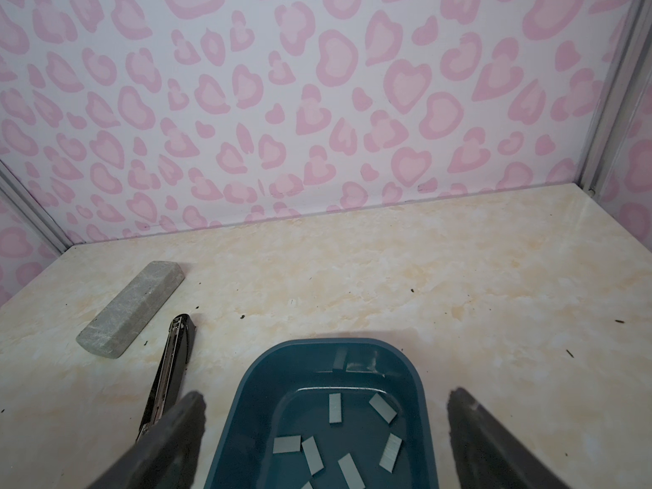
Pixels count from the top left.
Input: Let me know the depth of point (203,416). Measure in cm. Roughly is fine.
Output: 10 cm
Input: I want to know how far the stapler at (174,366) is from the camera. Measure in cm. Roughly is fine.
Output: 34 cm
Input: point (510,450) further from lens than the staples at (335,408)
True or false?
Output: False
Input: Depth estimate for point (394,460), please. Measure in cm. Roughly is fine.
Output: 24 cm
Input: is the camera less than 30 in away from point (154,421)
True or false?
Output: True
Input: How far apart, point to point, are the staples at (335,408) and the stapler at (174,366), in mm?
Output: 202 mm
